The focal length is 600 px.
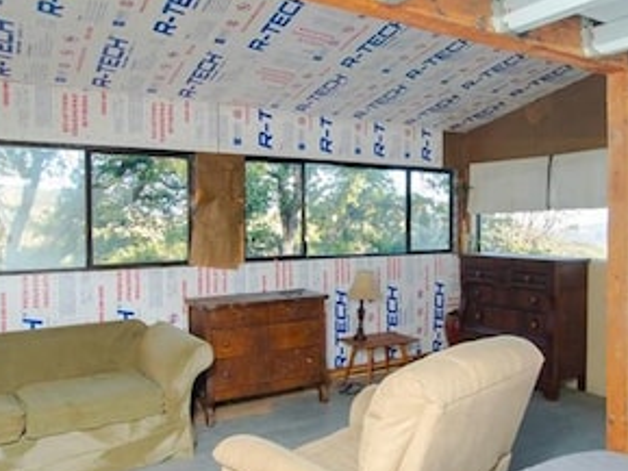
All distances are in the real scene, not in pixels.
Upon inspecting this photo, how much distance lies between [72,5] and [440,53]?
2304 mm

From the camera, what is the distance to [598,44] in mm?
2478

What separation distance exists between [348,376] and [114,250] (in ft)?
6.94

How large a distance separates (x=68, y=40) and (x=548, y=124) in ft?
11.9

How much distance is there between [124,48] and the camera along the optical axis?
367 centimetres

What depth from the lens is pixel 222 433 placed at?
12.5 feet

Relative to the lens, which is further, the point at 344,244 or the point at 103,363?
the point at 344,244

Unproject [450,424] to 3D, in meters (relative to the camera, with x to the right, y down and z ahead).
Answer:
(0.40, 0.54, 1.66)

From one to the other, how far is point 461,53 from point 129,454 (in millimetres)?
3308

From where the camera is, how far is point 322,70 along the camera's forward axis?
4248mm

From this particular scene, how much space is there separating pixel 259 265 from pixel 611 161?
2774mm

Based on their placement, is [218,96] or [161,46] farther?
[218,96]

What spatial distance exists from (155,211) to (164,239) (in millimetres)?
209

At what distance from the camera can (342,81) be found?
4.43 m

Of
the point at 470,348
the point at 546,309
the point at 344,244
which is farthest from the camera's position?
the point at 344,244

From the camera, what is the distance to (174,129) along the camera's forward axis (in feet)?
14.4

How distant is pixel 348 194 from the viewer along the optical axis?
521 centimetres

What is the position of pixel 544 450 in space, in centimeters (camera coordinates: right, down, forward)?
(138, 128, 339)

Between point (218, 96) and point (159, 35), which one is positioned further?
point (218, 96)

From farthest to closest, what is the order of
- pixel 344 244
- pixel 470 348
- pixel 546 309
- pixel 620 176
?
pixel 344 244
pixel 546 309
pixel 620 176
pixel 470 348

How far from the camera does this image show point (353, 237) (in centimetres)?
522

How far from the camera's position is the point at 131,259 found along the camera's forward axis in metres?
4.25

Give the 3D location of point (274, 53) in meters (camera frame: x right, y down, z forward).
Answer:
(-0.24, -1.16, 3.92)
